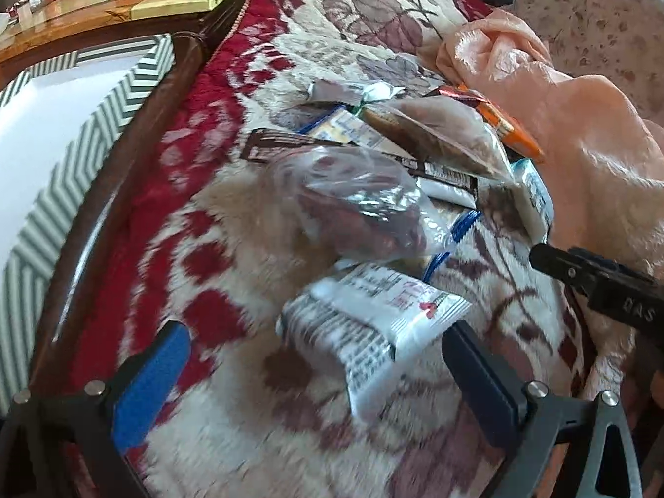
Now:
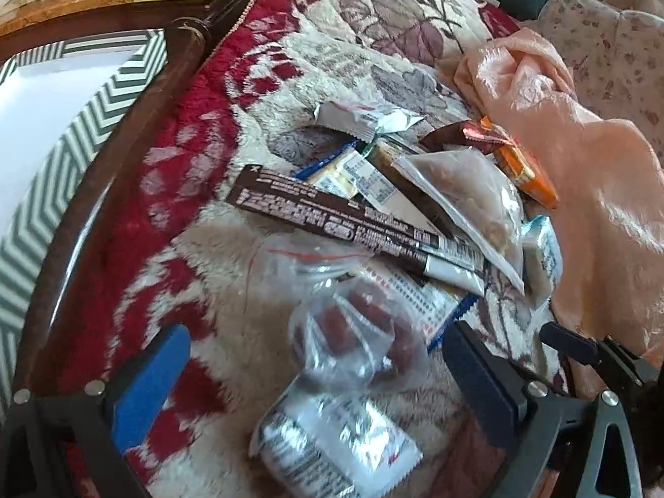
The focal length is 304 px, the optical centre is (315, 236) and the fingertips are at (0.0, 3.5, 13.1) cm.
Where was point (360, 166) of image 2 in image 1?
[351, 121]
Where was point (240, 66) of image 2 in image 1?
[239, 64]
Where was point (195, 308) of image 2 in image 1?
[215, 248]
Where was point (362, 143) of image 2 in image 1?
[351, 106]
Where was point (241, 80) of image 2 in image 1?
[242, 74]
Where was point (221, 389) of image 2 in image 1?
[241, 314]
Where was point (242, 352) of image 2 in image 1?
[260, 281]
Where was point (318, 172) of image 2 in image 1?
[315, 128]
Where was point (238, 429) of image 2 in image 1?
[257, 351]
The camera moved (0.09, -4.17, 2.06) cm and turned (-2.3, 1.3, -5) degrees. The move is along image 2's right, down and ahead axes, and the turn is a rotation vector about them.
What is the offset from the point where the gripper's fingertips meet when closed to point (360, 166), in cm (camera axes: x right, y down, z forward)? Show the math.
In image 1: (351, 121)
Lens distortion: too large to triangulate
Depth by eye ≈ 16.5 cm
Right of the camera = (x − centre x) × depth / focal length = (360 − 315) × 16.5 / 304 = 2.4 cm
Down from the camera = (y − centre y) × depth / focal length = (166 − 236) × 16.5 / 304 = -3.8 cm
From the fingertips = (right, down, depth) − fingertips = (2.4, -3.8, 16.5) − (0.0, 3.5, 13.1) = (2.4, -7.3, 3.4) cm
Between the fingers? no
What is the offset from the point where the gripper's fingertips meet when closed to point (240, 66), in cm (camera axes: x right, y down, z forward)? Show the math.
In image 1: (239, 64)
Lens distortion: too large to triangulate
Depth by eye ≈ 25.6 cm
Right of the camera ≈ -7.3 cm
Down from the camera ≈ -16.5 cm
From the fingertips = (right, down, depth) − fingertips = (-7.3, -16.5, 25.6) − (0.0, 3.5, 13.1) = (-7.3, -20.0, 12.5) cm
Between the fingers? no
